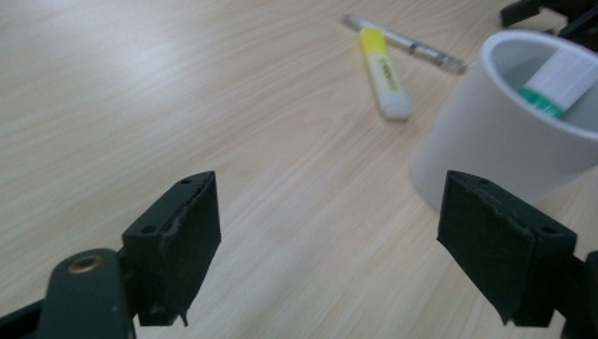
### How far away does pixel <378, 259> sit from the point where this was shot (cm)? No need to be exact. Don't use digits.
nineteen centimetres

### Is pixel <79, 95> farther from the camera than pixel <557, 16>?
no

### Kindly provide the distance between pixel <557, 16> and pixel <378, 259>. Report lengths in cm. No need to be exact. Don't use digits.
forty-eight centimetres

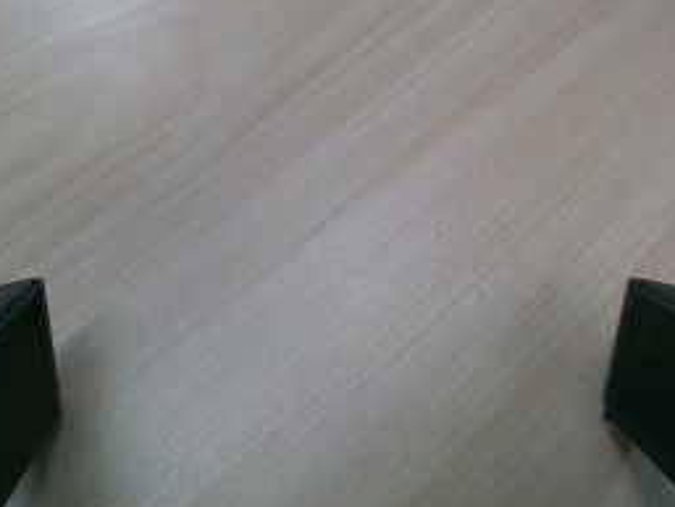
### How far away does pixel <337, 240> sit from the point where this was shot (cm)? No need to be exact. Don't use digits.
twelve centimetres

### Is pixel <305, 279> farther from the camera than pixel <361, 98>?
no

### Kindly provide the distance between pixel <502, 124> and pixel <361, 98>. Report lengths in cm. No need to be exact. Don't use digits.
three centimetres

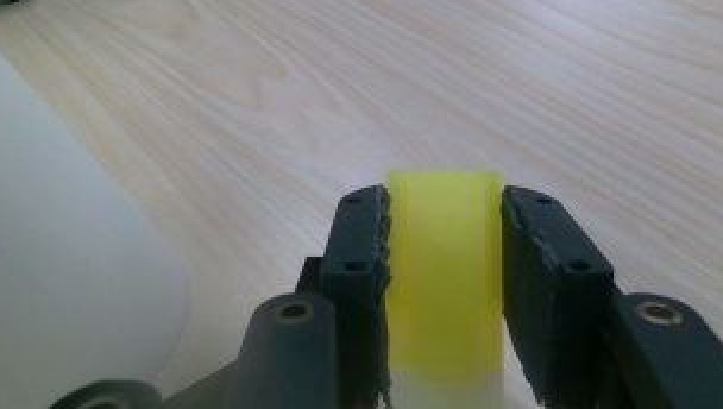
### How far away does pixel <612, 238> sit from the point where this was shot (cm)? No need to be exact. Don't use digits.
sixteen centimetres

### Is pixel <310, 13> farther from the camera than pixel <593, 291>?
yes

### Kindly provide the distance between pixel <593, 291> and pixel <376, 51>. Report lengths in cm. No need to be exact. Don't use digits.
nineteen centimetres

